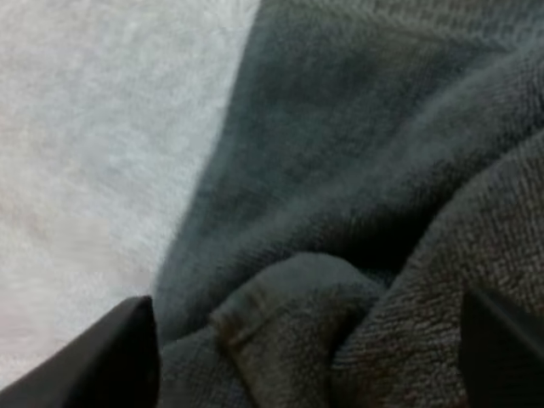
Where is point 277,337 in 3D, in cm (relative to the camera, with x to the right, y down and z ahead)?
(0.0, 2.6, 10.8)

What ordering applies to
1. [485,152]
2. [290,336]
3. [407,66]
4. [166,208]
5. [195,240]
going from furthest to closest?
[166,208] → [195,240] → [407,66] → [485,152] → [290,336]

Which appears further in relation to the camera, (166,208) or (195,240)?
(166,208)

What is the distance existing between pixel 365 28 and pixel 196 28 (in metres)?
0.098

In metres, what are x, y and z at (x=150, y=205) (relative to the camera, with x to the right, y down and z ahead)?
(-0.054, -0.003, 0.220)

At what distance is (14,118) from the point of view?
0.233 meters

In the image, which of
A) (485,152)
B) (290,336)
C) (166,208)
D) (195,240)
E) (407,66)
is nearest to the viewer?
(290,336)

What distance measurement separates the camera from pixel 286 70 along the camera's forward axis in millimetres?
158

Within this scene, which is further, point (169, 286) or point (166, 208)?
point (166, 208)

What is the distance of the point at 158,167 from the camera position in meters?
0.221

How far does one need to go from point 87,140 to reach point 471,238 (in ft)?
0.570

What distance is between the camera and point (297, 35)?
16.6 centimetres

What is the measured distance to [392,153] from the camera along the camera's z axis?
14.4cm

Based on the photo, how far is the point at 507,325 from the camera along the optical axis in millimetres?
68

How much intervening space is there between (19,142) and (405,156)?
0.575ft

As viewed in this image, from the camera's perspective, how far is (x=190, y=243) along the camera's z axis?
19.3 cm

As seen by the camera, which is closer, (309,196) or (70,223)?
(309,196)

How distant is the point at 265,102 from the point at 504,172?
0.083 meters

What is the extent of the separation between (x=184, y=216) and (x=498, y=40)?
0.437 feet

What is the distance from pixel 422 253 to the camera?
4.43 inches

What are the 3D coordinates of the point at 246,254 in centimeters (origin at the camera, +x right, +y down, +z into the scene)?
(-0.9, 1.2, 14.4)

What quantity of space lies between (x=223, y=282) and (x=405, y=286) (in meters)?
0.055

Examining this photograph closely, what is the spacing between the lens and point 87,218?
0.733 ft
